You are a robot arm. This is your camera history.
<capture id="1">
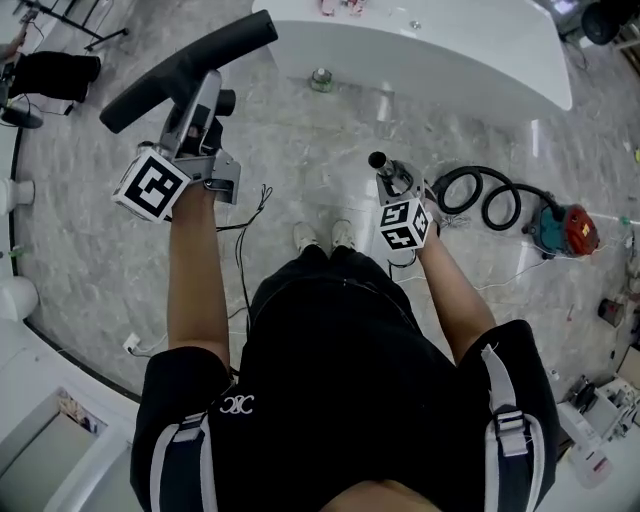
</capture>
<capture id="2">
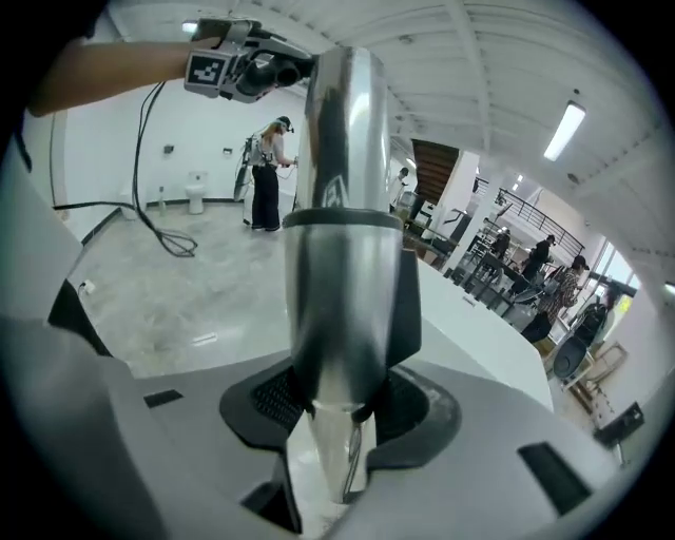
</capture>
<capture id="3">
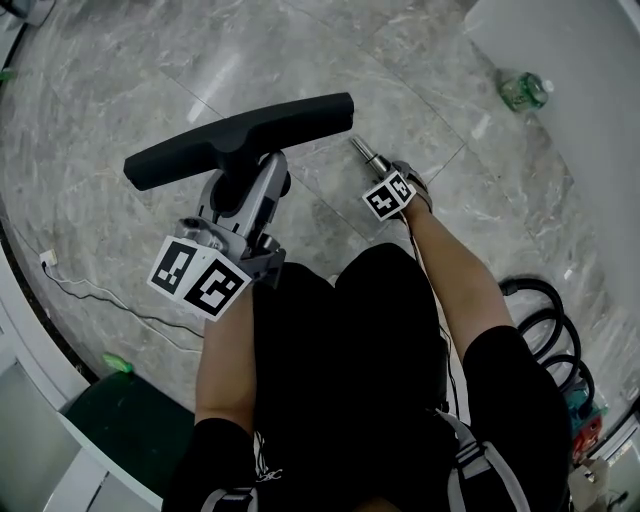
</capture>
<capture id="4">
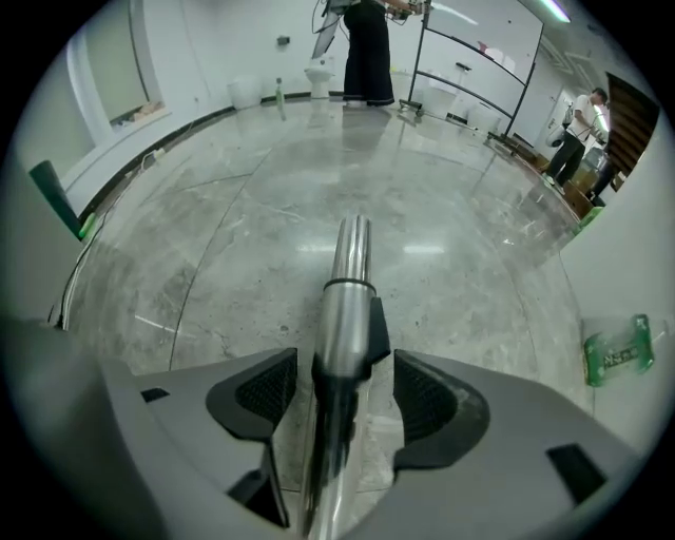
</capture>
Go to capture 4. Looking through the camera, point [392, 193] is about 0.3 metres away.
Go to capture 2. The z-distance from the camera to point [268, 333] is 1.0 metres.
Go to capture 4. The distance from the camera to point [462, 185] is 0.3 metres.
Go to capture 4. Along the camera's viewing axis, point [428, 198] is 0.3 metres out.
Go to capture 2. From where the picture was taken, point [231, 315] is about 1.0 metres away.
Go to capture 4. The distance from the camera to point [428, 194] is 0.3 metres.
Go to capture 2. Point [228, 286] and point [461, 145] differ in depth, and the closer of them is point [228, 286].
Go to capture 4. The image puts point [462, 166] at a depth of 0.4 metres.
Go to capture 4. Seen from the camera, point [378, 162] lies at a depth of 0.3 metres.
